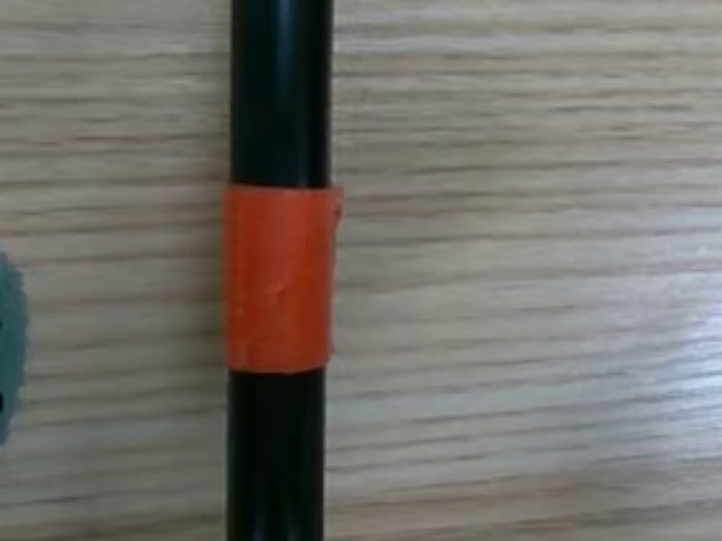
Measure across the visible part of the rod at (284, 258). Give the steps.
Actual size: about 1.3 cm
Edge pixels: (223, 258), (332, 259)
Apparent size = sqrt((332 - 223)^2 + (259 - 258)^2) = 109 px
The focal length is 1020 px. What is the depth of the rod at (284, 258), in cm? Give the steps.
Distance from the camera = focal length * actual size / apparent size = 1020 * 1.3 / 109 = 12.2 cm
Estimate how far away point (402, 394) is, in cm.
15.6
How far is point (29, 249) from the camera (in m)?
0.137
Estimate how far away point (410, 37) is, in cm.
14.7
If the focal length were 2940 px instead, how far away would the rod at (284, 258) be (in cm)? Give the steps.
Distance from the camera = focal length * actual size / apparent size = 2940 * 1.3 / 109 = 35.1 cm
